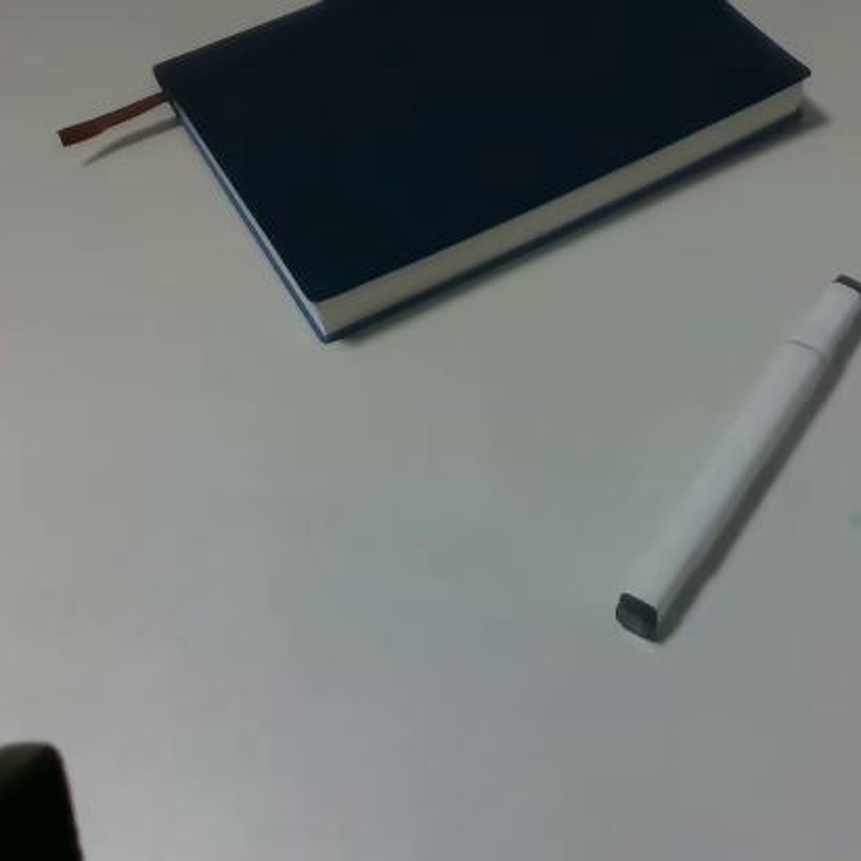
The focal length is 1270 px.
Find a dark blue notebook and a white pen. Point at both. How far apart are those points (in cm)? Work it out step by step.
Dark blue notebook: pixel (472, 137), depth ~ 48.7 cm
White pen: pixel (744, 455), depth ~ 41.8 cm
Gap across the image ~ 15.5 cm
Depth gap = 48.7 - 41.8 = 6.9 cm
Distance = sqrt(gap across the image**2 + depth gap**2) = sqrt(15.5**2 + 6.9**2) = 17.0 cm
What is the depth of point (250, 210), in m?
0.470
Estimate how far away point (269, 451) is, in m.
0.435
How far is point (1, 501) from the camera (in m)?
0.429
